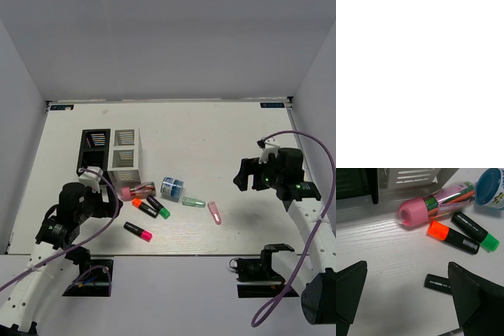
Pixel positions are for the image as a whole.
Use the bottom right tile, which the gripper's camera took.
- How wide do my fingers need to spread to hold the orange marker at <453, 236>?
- 2.7 cm
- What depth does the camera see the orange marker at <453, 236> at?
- 26.0 cm
